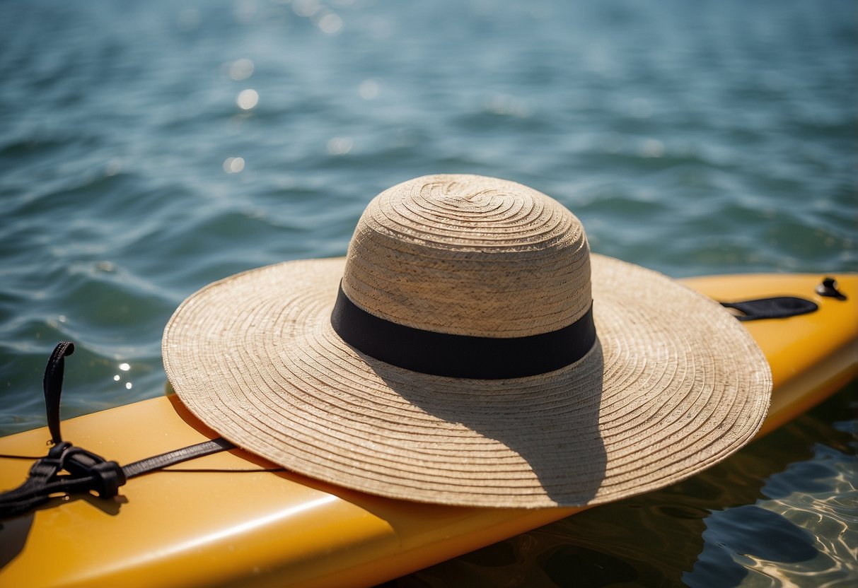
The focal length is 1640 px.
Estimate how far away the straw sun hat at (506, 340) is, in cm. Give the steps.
Edge pixels: (161, 344), (774, 382)
Actual size ≈ 38.6 cm
Size in the image = √((774 - 161)² + (382 - 344)²) = 614 px
Distance from the camera = focal length · actual size / size in the image = 1640 · 38.6 / 614 = 103.1 cm
